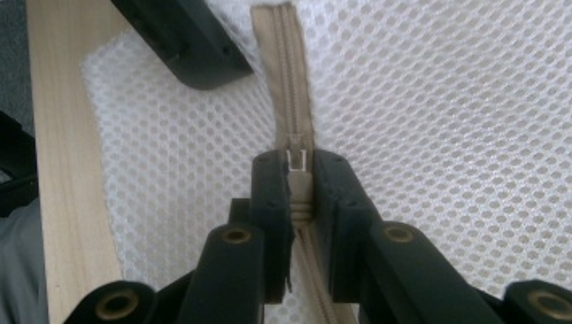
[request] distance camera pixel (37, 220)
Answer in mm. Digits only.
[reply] 203
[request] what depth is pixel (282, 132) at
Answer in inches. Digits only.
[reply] 4.1
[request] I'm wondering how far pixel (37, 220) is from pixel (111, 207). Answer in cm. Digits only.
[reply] 10.8
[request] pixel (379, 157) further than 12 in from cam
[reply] Nope.
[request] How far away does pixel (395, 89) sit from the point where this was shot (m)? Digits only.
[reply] 0.110
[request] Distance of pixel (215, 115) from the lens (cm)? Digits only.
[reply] 11.4
